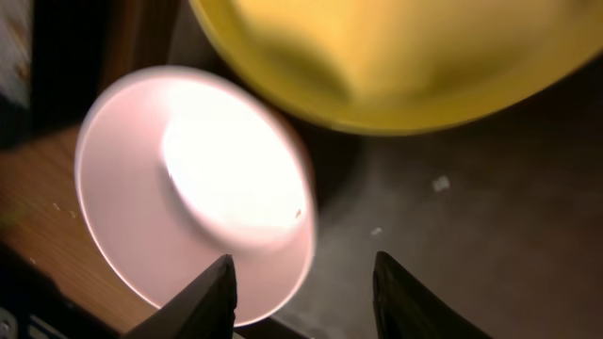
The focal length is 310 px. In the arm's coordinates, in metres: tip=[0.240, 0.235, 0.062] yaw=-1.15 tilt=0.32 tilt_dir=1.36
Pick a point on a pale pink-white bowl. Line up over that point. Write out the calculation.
Pale pink-white bowl: at (157, 244)
Going straight down, the gripper lands at: (318, 235)
Error right in the picture: about -0.099 m
Error up in the picture: about -0.029 m
Picture right, in the arm's axes = (cos(yaw), sin(yaw)) = (cos(-1.15), sin(-1.15)) = (0.408, -0.913)
Picture up, in the arm's axes = (-sin(yaw), cos(yaw)) = (0.913, 0.408)
Move = error right * picture right + error up * picture up = -0.099 * (0.408, -0.913) + (-0.029) * (0.913, 0.408) = (-0.067, 0.079) m
Goal = tip + move = (0.240, 0.235) + (-0.067, 0.079) = (0.173, 0.314) m
Distance to move = sqrt((-0.067)^2 + 0.079^2) = 0.104 m
Lined up before moving (within 0.02 m)? 0.104 >= 0.02, so no
